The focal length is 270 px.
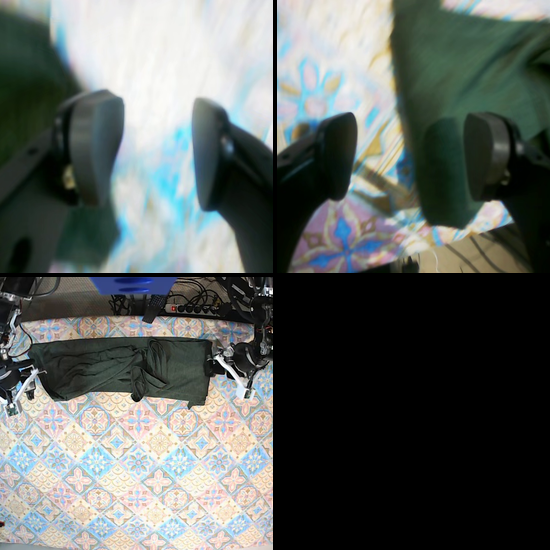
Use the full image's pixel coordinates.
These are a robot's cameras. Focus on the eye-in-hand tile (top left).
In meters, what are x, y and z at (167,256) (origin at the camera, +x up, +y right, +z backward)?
(-0.103, 0.027, -0.230)

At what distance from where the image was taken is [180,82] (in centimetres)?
21.7

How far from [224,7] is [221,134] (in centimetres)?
17.8

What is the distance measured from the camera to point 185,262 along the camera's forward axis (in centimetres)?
23.4

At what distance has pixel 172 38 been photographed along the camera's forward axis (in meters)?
0.21

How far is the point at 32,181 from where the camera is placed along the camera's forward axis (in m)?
0.07

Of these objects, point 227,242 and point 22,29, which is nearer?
point 22,29

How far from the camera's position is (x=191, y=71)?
0.22 metres

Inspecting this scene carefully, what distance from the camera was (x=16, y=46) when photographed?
0.627ft

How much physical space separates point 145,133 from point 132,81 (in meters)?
0.04

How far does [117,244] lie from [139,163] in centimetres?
6.9

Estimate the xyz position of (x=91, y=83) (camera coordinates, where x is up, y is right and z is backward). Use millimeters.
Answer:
(40, -34, -204)

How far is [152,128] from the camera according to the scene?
0.22 metres

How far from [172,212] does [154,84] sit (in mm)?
109

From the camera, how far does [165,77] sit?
215mm

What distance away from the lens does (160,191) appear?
22.3 centimetres

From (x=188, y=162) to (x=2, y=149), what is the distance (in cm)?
14.5

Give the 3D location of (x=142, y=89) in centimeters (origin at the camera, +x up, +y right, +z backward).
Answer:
(3.8, 0.6, -21.2)

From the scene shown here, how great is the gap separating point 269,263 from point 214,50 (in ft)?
0.61
